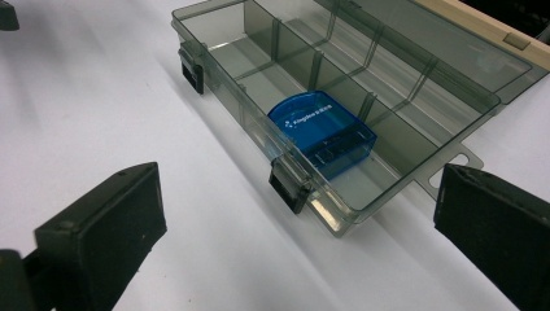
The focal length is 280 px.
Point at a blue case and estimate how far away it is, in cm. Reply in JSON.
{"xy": [323, 130], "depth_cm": 17.7}
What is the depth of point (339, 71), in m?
0.184
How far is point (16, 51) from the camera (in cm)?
23.8
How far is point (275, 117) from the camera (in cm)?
18.6
